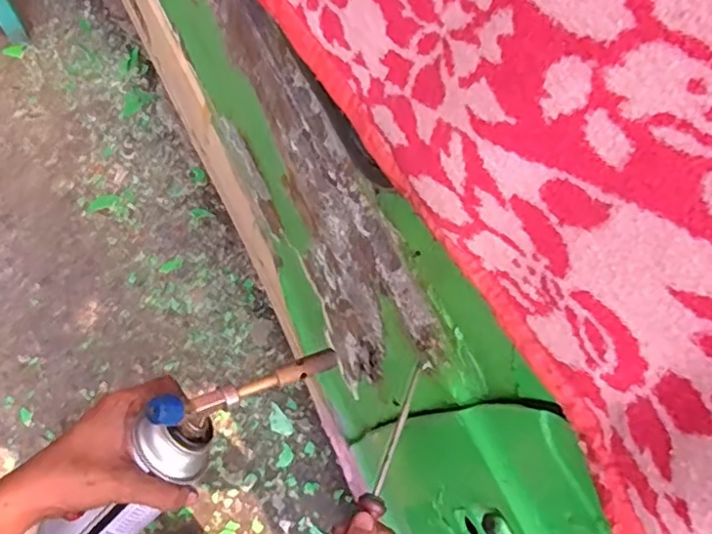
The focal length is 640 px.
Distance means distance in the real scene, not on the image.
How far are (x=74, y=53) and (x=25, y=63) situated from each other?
12.6 cm

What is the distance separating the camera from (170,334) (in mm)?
1370

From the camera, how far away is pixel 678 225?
0.30 m

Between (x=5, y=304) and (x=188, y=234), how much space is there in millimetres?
442

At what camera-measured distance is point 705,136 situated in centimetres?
27.4

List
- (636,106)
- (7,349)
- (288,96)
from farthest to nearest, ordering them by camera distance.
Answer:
(7,349) → (288,96) → (636,106)

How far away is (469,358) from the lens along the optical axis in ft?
1.65

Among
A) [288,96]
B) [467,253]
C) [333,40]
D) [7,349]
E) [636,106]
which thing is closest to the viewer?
[636,106]

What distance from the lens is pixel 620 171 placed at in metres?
0.31

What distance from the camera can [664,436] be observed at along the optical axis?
34.6cm

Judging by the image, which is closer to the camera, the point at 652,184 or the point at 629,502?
the point at 652,184

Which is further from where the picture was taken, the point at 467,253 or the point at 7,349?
the point at 7,349

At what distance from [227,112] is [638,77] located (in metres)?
0.59

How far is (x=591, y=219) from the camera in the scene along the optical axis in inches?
13.11

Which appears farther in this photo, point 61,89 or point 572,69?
point 61,89

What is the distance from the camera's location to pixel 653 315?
33.0 centimetres

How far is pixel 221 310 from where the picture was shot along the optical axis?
140.1 centimetres

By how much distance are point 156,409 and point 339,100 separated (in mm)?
260

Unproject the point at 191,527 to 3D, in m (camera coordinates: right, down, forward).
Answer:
(-0.336, 0.528, 1.263)

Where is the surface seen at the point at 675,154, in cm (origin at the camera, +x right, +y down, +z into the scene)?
(12.8, -4.7, 28.7)

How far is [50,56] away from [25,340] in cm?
73.4

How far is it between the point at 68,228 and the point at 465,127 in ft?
4.11

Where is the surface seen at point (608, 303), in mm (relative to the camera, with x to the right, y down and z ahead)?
(124, 18, 348)
